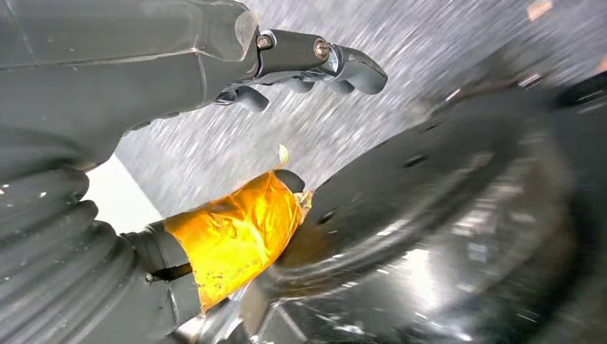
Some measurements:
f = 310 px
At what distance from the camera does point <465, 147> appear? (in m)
0.088 meters
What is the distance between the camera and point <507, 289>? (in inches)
2.9 inches
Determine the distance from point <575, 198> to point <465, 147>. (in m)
0.047 meters
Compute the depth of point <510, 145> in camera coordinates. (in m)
0.082 meters
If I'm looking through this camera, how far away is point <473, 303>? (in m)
0.074 meters
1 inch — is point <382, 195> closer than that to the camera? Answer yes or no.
no
